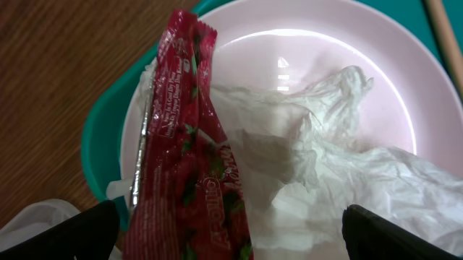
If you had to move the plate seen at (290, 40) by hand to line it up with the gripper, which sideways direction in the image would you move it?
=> left
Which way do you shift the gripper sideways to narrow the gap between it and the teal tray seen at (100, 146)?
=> left
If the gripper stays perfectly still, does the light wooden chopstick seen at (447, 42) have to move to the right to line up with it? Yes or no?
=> no
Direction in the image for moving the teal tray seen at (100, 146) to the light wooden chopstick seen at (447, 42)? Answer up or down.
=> up
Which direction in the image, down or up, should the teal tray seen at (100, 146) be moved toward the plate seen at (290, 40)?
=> up
